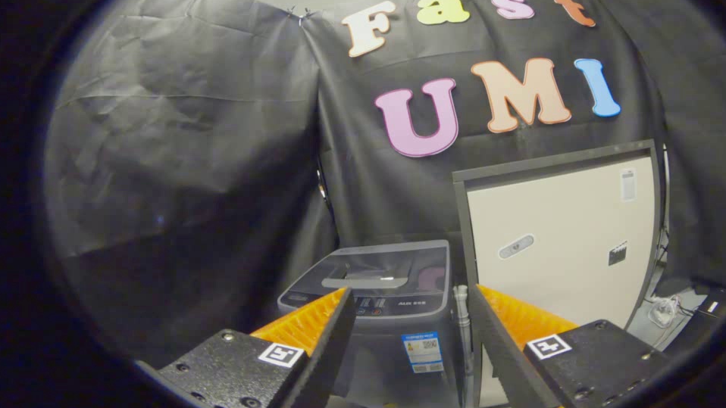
Verify: the tall cream panel located at (563,262) has smaller depth from the camera than the washing machine located at (386,326).
Answer: Yes
What's nearer the camera in this picture, the spot at pixel (327,152) or the blue-and-white label located at (421,352)?
Answer: The blue-and-white label located at (421,352)
How far away does the spot at pixel (403,172) sit from the point where this was shot? A rough figure will do.
Answer: About 862 mm
